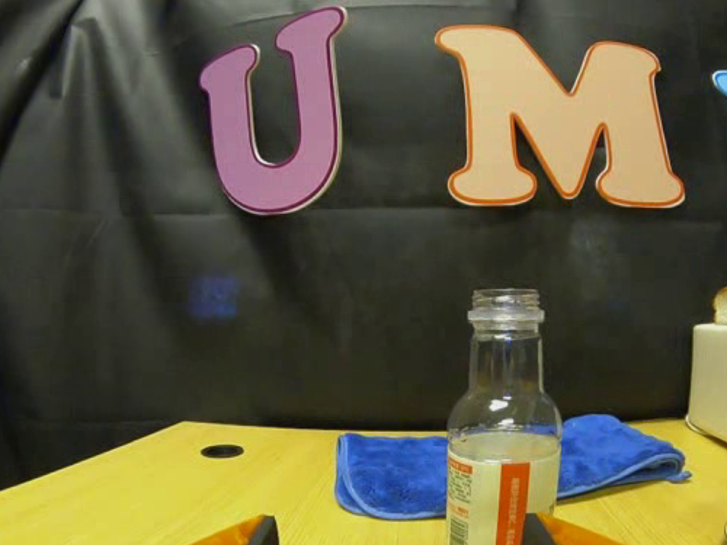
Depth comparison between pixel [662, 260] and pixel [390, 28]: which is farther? Pixel [390, 28].
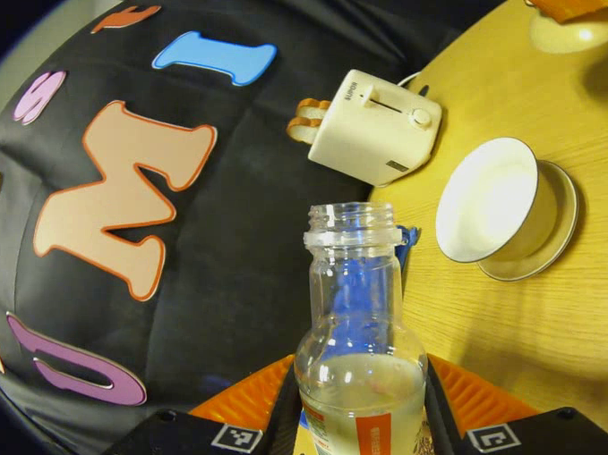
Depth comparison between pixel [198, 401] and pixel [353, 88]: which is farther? Pixel [198, 401].
